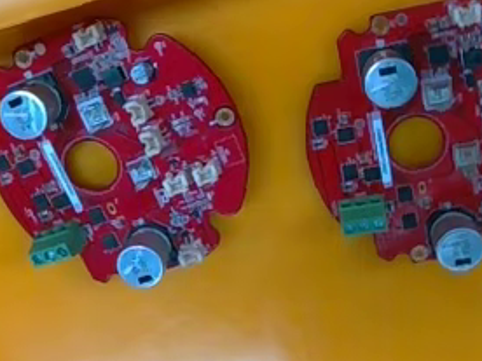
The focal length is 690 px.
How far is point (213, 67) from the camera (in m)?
0.236
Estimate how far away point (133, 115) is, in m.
0.224
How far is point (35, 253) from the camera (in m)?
0.237
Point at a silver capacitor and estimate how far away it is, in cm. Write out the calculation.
Location: (456, 241)
Endpoints: (445, 212), (468, 269)
Apparent size = sqrt((468 - 445)^2 + (269 - 212)^2) = 61 px
Real size ≈ 2.1 cm
Distance from the camera = focal length * real size / apparent size = 690 * 2.1 / 61 = 23.8 cm
